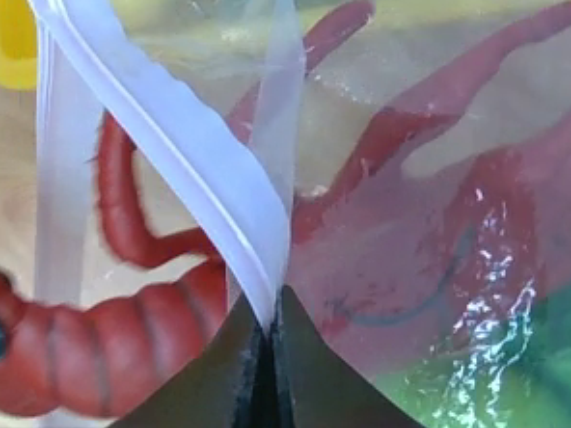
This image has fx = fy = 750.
1. What's the distance to point (178,137) from the camera position?
1) 140 mm
2) 222 mm
1
2. So how far away from us is point (292,342) in this picture?
1) 208 mm
2) 110 mm
3) 395 mm
4) 58 mm
2
3. In this photo, does point (6,288) lie less than 300 mm from the point the shot was taken from?
1) No
2) Yes
2
4. What is the distance between point (6,288) and point (292,342), measured point to point?
1) 72 mm
2) 109 mm
2
